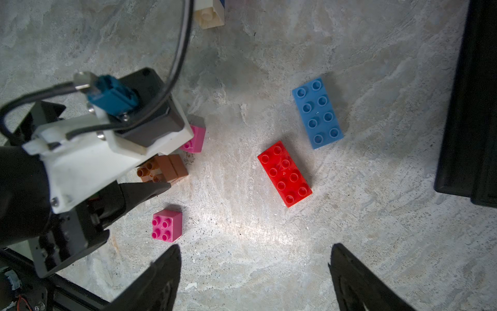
Pushing the white brick at (209, 14) away from the red brick at (284, 173): left or right, camera view? left
If horizontal pixel positions are counted from the image's left edge, is the white brick at (209, 14)'s value larger or smaller than the gripper's? smaller
